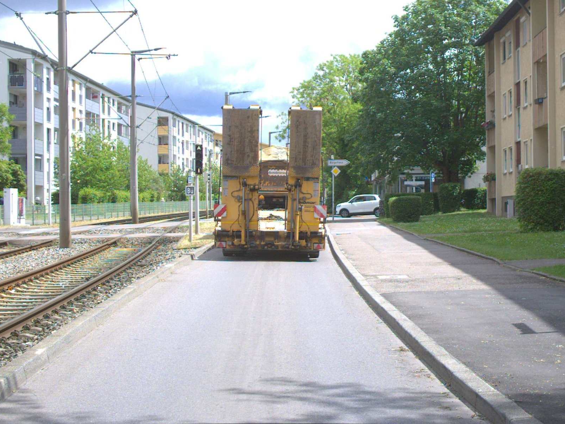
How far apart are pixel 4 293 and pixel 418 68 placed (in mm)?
51757

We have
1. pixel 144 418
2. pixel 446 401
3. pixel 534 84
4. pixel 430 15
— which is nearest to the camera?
pixel 144 418

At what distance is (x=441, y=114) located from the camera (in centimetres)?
6760

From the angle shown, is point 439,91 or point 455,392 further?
point 439,91

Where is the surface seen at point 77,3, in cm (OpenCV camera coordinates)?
(-621, -628, 3661)

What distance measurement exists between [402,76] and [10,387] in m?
61.6

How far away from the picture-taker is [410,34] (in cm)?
7019

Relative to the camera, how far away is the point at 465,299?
1579cm

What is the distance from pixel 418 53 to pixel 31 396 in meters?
63.2

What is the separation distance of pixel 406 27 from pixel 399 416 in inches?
2533

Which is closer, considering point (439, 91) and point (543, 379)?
point (543, 379)

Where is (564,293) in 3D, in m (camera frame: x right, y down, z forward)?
(3.77, 1.08, 16.20)

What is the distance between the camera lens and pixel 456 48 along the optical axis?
67.4 m

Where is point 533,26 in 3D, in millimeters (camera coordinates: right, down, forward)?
(11349, -8307, 54721)

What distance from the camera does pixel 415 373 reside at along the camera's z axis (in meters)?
10.3

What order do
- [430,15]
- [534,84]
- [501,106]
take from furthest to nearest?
[430,15] > [501,106] > [534,84]

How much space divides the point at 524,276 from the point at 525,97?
39340 millimetres

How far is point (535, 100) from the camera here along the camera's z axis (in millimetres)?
54736

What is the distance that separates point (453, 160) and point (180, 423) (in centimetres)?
6565

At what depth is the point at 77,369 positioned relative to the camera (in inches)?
396

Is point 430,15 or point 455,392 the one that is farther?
point 430,15

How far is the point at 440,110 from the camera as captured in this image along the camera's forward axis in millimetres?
67771

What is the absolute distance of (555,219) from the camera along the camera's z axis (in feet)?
110
